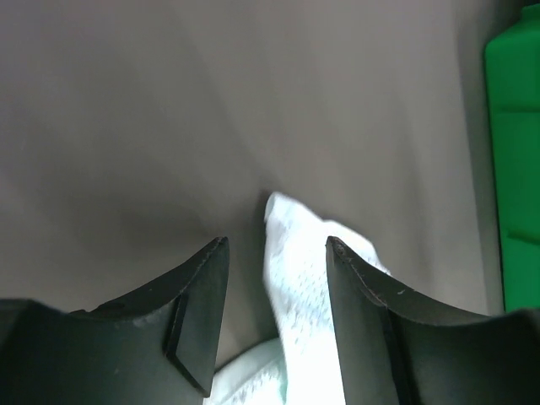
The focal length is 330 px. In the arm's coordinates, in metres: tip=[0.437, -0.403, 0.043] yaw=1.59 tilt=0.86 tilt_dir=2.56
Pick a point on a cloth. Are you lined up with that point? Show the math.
Cloth: pixel (297, 234)
Going straight down, the gripper lands at: (264, 239)
Offset right in the picture: about 0.017 m
Offset up in the picture: about 0.001 m
Picture right, in the arm's axes = (cos(yaw), sin(yaw)) = (cos(1.59), sin(1.59)) = (-0.019, 1.000)
Picture up, in the arm's axes = (-sin(yaw), cos(yaw)) = (-1.000, -0.019)
Move = offset right * picture right + offset up * picture up = 0.017 * (-0.019, 1.000) + 0.001 * (-1.000, -0.019) = (-0.001, 0.017) m
Goal = tip + move = (0.437, -0.403) + (-0.001, 0.017) = (0.436, -0.386) m
Distance to move = sqrt((-0.001)^2 + 0.017^2) = 0.017 m
Lined up (within 0.02 m)? 0.017 < 0.02, so yes
